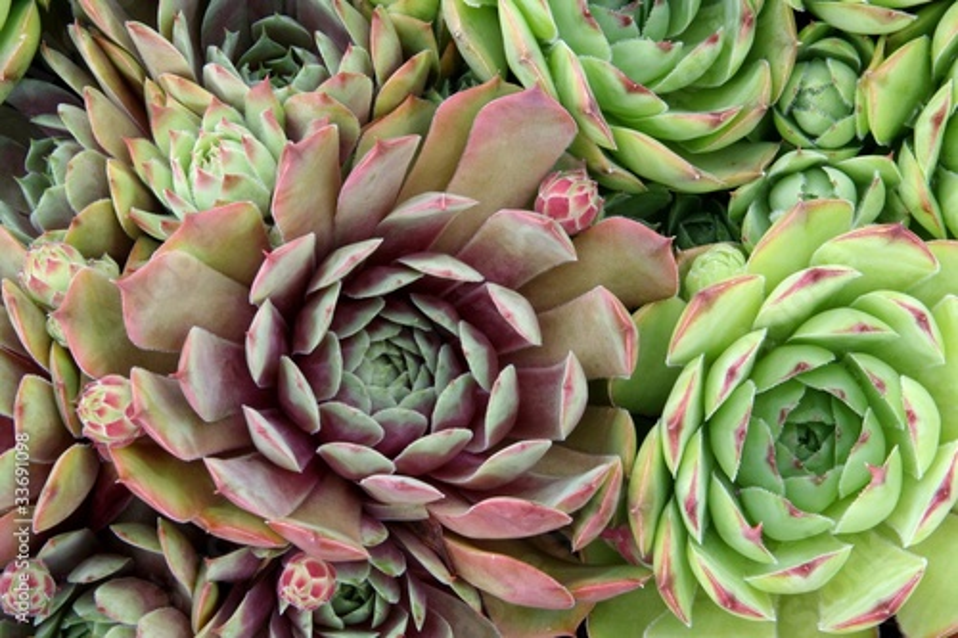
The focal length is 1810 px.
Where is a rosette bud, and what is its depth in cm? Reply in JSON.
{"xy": [56, 271], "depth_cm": 28.8}
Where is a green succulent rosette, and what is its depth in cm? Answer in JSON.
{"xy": [815, 184], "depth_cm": 32.3}
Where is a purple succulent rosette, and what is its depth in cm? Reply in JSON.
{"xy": [386, 364], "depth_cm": 29.6}
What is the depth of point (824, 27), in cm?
32.9
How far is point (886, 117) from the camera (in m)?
0.32
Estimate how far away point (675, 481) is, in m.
0.29
